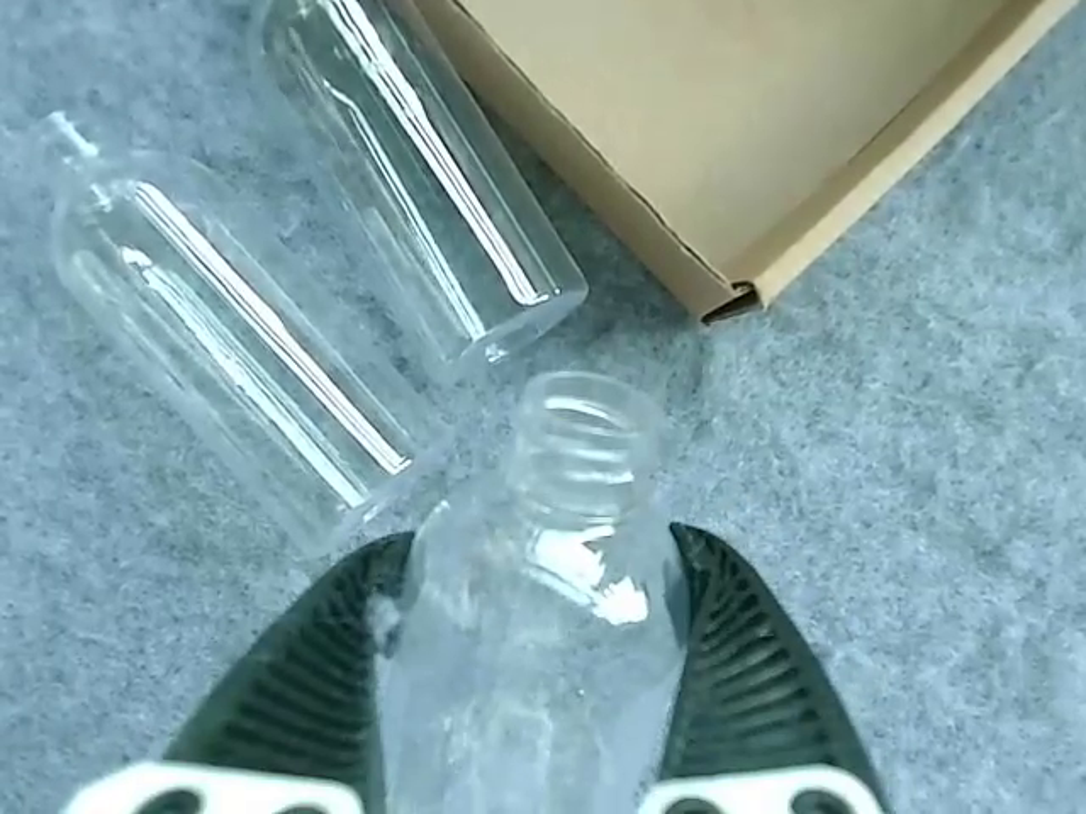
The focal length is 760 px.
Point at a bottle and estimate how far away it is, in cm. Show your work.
Pixel: (323, 436)
Edges: (43, 122), (388, 501)
Size in pixels = √((388 − 43)² + (501 − 122)²) = 513 px
True size ≈ 12.7 cm
Depth = focal length × true size / size in pixels = 760 × 12.7 / 513 = 18.8 cm
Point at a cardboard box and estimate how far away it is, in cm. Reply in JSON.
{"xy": [730, 131], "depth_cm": 20.2}
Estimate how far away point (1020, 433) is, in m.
0.21
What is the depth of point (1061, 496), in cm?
20.7
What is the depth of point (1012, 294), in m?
0.21
